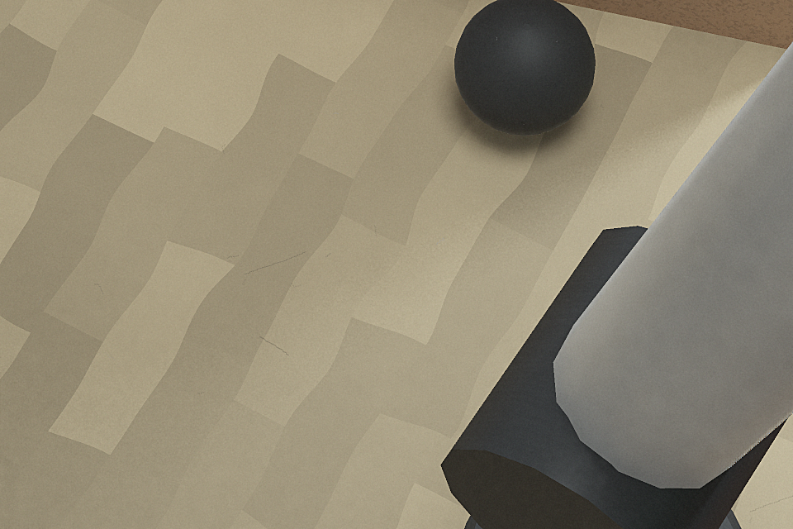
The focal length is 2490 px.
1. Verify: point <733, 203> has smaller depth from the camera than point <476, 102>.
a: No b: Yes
b
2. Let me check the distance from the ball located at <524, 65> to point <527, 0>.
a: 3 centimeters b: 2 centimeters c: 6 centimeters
a
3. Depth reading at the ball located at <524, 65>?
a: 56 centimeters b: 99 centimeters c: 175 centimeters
b
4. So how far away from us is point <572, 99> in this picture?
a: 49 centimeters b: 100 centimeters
b
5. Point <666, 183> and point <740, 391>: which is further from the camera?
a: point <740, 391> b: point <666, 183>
b
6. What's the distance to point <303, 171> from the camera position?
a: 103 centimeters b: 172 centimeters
a
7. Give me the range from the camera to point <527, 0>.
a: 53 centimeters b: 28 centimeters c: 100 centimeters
c
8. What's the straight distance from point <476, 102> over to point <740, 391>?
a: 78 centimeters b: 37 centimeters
b
